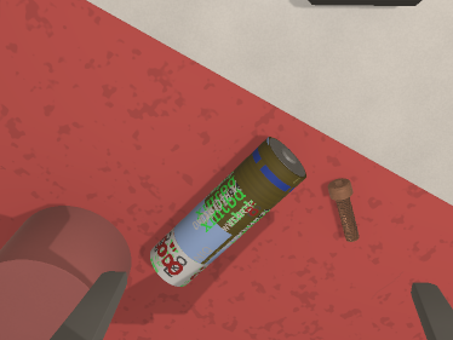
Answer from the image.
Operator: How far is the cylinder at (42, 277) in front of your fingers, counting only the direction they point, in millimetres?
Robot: 45 mm.
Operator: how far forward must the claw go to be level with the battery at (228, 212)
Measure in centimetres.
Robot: 6.4 cm.
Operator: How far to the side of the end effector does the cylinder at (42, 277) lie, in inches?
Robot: 3.2 in to the left.
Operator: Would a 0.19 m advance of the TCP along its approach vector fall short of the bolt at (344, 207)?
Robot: Nope.
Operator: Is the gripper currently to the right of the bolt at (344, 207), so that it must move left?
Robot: Nope.
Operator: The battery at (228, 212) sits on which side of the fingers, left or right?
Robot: Left.
